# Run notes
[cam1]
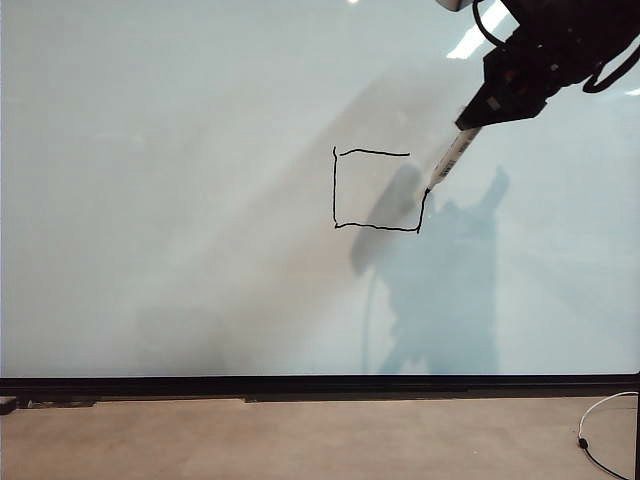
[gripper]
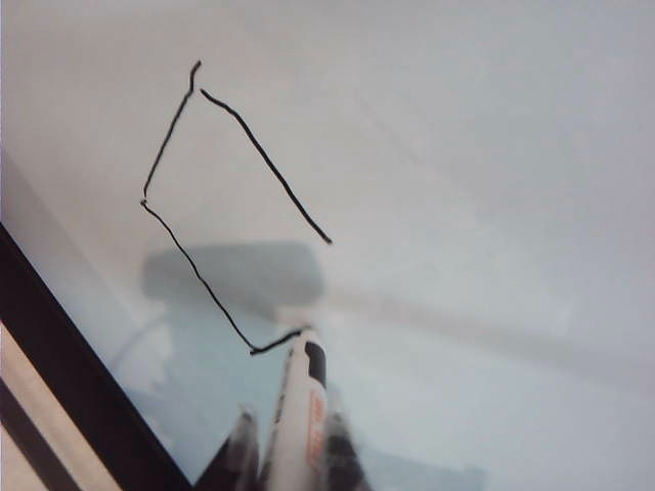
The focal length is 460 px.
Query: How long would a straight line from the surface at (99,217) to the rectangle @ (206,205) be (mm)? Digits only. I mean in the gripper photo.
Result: 95
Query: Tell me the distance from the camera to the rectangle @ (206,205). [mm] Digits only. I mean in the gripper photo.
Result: 205
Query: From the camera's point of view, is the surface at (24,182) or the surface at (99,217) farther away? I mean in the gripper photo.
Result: surface at (24,182)
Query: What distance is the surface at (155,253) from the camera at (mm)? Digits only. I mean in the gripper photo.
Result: 243
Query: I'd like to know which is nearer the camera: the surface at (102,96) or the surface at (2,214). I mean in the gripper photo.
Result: surface at (102,96)
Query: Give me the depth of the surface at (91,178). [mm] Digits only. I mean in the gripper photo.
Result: 253
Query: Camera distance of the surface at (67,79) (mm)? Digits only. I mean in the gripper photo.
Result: 232
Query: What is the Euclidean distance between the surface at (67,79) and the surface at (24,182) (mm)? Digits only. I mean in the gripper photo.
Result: 109
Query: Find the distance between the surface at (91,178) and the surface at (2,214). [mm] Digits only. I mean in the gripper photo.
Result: 149
